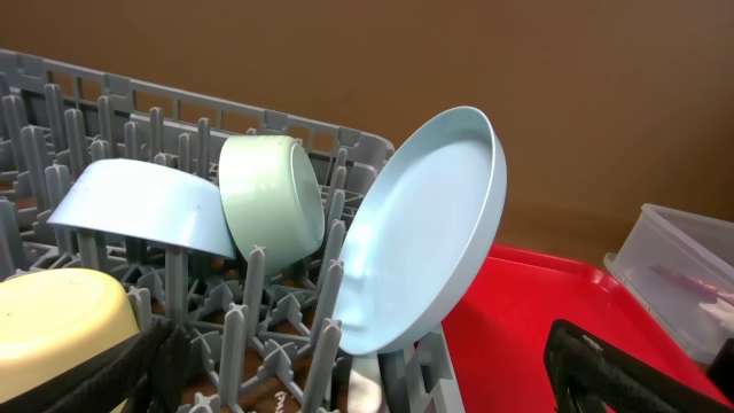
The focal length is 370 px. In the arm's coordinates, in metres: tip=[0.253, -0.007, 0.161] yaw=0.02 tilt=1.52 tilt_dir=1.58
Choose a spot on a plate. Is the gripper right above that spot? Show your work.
Plate: at (424, 231)
Going straight down, the gripper lands: below the picture
Error right in the picture ≈ 0.060 m
Error up in the picture ≈ 0.172 m
Picture right, in the arm's axes = (cos(yaw), sin(yaw)) = (cos(0.02), sin(0.02)) = (1.000, 0.020)
Picture up, in the arm's axes = (-sin(yaw), cos(yaw)) = (-0.020, 1.000)
Move = error right × picture right + error up × picture up = 0.060 × (1.000, 0.020) + 0.172 × (-0.020, 1.000) = (0.057, 0.173) m
Target = tip + move = (0.253, -0.007) + (0.057, 0.173) = (0.310, 0.166) m
Distance to move = √(0.057² + 0.173²) = 0.182 m
Lined up (within 0.02 m)? 0.182 ≥ 0.02, so no
